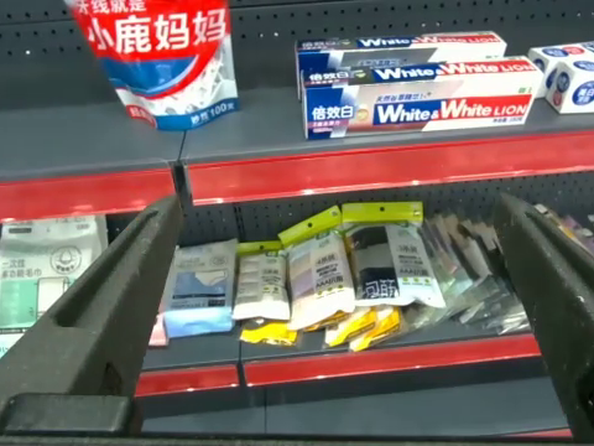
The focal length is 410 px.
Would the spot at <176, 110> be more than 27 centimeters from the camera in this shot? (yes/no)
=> yes
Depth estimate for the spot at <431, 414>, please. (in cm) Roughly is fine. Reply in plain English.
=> In camera coordinates, the spot at <431, 414> has a depth of 102 centimeters.
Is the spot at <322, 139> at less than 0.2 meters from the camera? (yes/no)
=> no
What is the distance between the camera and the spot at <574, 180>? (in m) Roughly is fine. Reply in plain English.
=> Measured from the camera, the spot at <574, 180> is 0.87 meters away.
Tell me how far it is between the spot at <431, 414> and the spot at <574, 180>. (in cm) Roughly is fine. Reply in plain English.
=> The real-world distance between the spot at <431, 414> and the spot at <574, 180> is approximately 65 centimeters.
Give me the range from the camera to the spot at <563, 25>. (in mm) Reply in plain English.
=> From the lens, the spot at <563, 25> is about 604 millimeters away.
